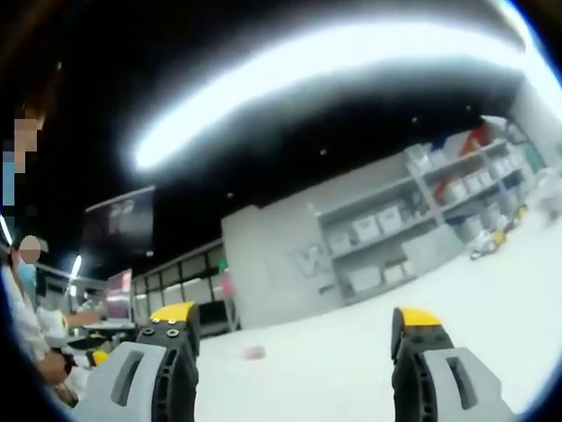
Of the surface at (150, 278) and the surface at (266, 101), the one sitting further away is the surface at (150, 278).
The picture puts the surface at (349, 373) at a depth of 0.20 m.
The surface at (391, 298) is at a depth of 0.66 m.
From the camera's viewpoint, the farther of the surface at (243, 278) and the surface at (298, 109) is the surface at (243, 278).
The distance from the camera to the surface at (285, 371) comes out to 0.28 m.
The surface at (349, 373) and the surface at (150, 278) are 5.87 m apart.
